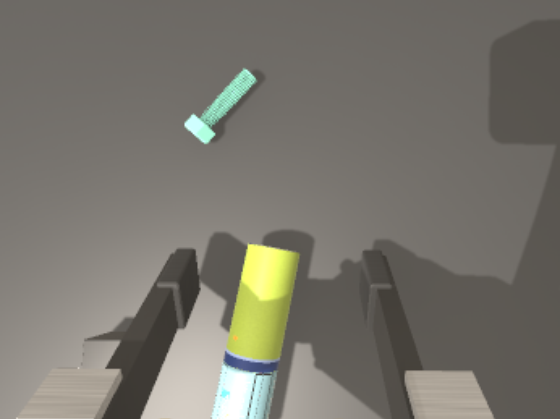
Question: How far is the battery near (254,338) from me, looking through this camera? [centimetres] No need to be exact.
Answer: 14 cm

Question: Give the depth of the bolt near (220,107) relative to the camera. [centimetres] No need to be exact.
Answer: 17 cm

Question: Please compute the straight-line distance between the bolt near (220,107) and the battery near (254,338). [centimetres] No need to be exact.
Answer: 10 cm

Question: The point at (209,26) from the point at (28,304), distance? [centimetres] No need to be exact.
Answer: 15 cm

Question: Estimate the camera's range to the point at (398,165). [centimetres] No need to be exact.
Answer: 16 cm

Question: What is the distance between the camera and the point at (258,148)? [centimetres] No need to be exact.
Answer: 18 cm

Question: Depth estimate for the point at (382,16), please. [centimetres] No need to be exact.
Answer: 17 cm

